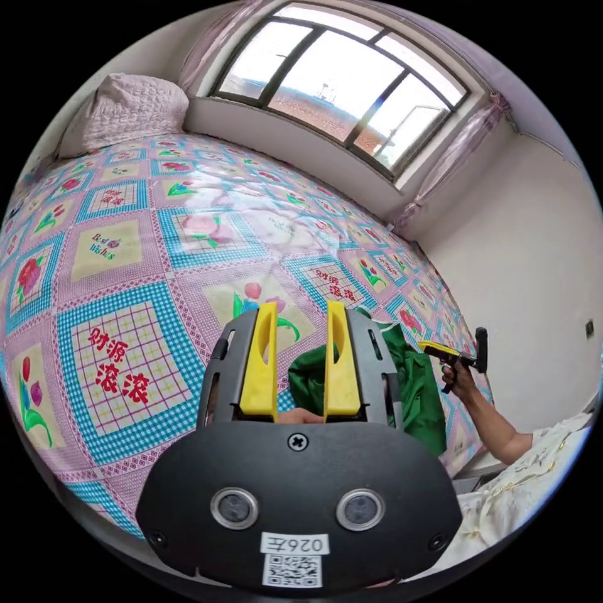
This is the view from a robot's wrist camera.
farther item, the point at 238,362 vs the point at 403,176:
The point at 403,176.
the point at 350,149 camera range:
51.4 in.
spatial distance the point at 238,362 to the point at 451,226:
91.9 in.
dist the point at 350,149 to the point at 360,370:
80.6 in.
